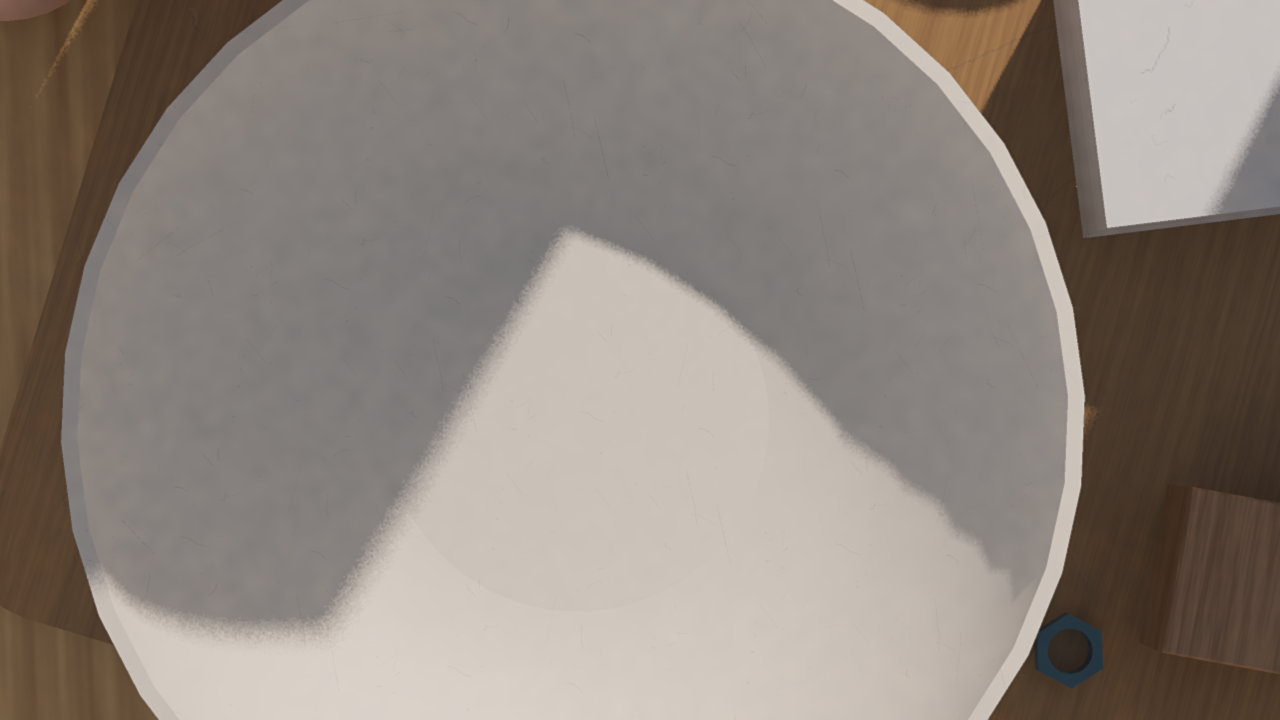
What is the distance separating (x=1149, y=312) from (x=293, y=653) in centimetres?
18.3

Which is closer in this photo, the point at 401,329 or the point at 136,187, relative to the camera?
the point at 136,187

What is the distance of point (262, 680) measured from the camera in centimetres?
68.5

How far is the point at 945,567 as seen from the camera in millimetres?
687

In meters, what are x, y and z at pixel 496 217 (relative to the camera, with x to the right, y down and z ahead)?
(-0.029, -0.028, 0.707)

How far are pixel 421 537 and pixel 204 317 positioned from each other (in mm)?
62

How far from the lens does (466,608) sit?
0.706m

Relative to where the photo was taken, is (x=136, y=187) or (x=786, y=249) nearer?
(x=136, y=187)

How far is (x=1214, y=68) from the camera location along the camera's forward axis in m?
0.676

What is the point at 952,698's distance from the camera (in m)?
0.669

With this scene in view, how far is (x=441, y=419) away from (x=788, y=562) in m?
0.075

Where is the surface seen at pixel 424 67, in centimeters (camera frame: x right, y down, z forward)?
(-4.2, -5.7, 69.2)

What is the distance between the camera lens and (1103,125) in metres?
0.676

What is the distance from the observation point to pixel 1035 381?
67.2 centimetres

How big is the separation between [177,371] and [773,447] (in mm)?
119

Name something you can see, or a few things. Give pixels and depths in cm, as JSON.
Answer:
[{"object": "bowl", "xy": [572, 373], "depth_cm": 70.7}]

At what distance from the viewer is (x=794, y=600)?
70.3 centimetres

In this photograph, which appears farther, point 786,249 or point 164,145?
point 786,249
